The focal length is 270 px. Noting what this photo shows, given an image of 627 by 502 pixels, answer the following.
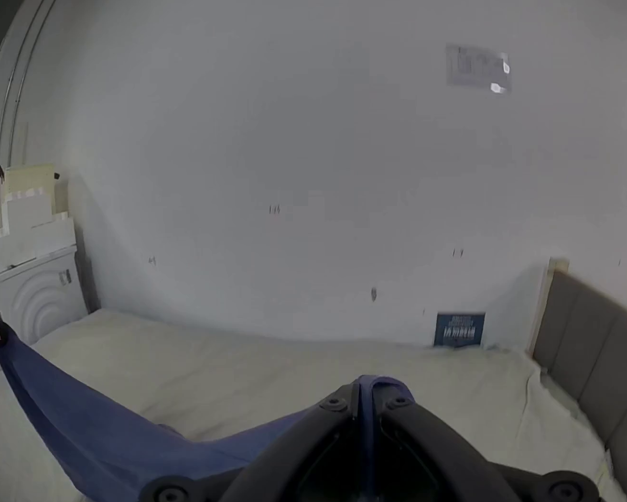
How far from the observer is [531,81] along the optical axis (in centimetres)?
59.0

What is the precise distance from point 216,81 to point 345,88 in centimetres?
50.4

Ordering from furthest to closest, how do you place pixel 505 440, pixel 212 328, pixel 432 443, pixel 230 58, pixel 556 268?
1. pixel 212 328
2. pixel 230 58
3. pixel 556 268
4. pixel 505 440
5. pixel 432 443

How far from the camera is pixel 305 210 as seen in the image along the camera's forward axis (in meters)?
0.90

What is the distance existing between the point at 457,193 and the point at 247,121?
750mm

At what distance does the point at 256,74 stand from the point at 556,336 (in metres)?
1.30

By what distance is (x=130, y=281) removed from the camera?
1.22 m

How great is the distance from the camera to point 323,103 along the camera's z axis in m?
0.81

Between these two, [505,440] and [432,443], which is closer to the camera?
[432,443]

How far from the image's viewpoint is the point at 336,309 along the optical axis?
3.066 ft

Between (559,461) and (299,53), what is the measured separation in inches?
52.45

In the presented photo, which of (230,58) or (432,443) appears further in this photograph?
(230,58)

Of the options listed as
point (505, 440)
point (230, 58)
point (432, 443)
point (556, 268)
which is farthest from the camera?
point (230, 58)

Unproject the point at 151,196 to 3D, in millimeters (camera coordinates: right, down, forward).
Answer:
(-722, -240, 1069)

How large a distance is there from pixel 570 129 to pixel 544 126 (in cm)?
11.7

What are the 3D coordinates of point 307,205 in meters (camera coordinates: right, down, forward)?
(-0.024, -0.149, 0.890)

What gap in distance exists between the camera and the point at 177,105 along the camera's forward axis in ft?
3.12

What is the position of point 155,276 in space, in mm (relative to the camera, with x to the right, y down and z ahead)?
(-743, 103, 1149)

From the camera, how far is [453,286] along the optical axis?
810 mm

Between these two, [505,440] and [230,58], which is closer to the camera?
[505,440]

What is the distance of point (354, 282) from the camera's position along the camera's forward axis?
35.40 inches

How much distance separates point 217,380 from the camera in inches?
28.22

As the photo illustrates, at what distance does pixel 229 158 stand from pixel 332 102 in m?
0.41
